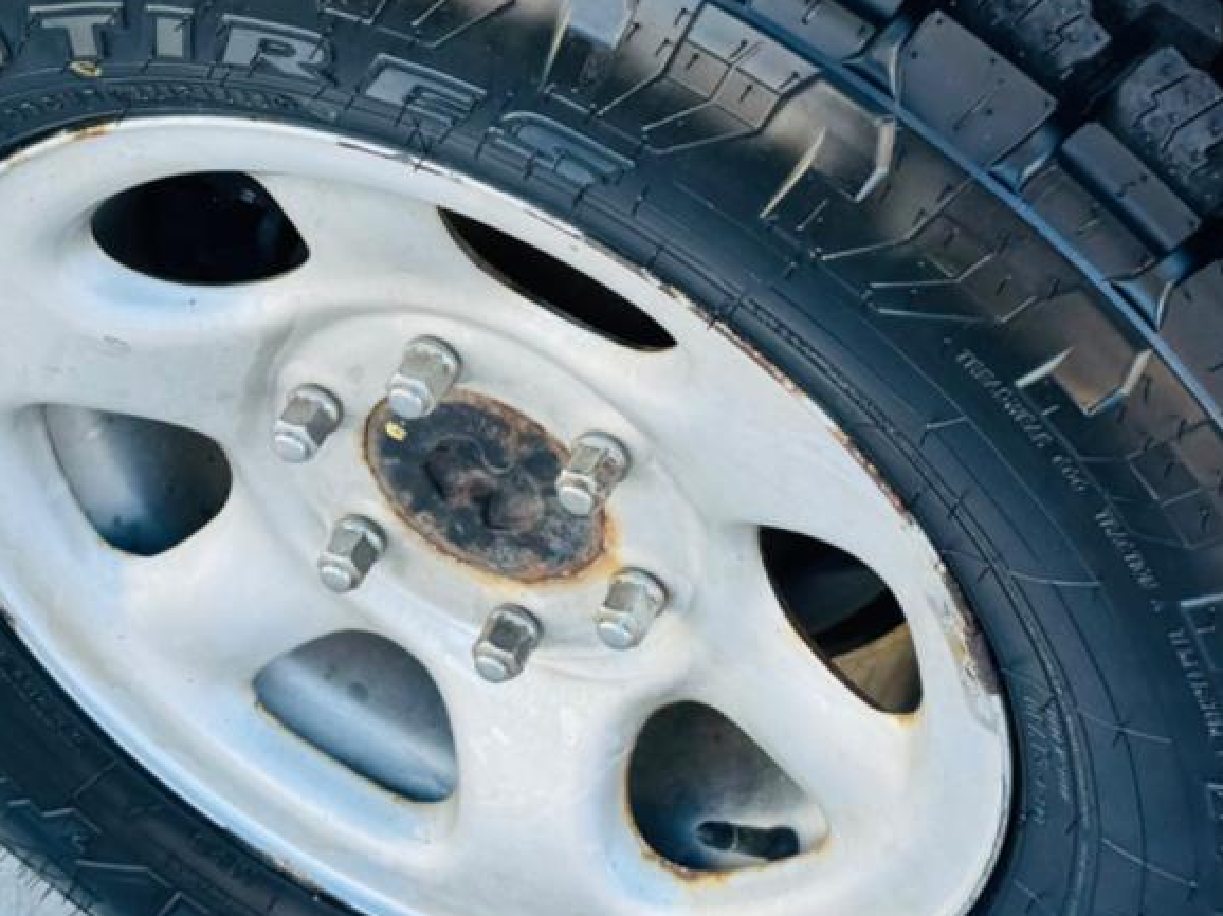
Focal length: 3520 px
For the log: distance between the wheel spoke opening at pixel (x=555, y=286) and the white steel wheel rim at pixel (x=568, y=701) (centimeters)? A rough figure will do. 16
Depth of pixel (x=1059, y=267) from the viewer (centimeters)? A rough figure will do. 102
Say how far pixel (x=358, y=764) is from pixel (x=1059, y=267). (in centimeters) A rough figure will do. 43
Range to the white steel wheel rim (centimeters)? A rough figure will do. 124
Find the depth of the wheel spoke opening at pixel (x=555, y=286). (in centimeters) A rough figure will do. 118
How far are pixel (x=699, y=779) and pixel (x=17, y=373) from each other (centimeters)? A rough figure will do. 29
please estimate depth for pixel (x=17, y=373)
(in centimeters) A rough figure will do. 121
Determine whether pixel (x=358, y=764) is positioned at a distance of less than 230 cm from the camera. yes
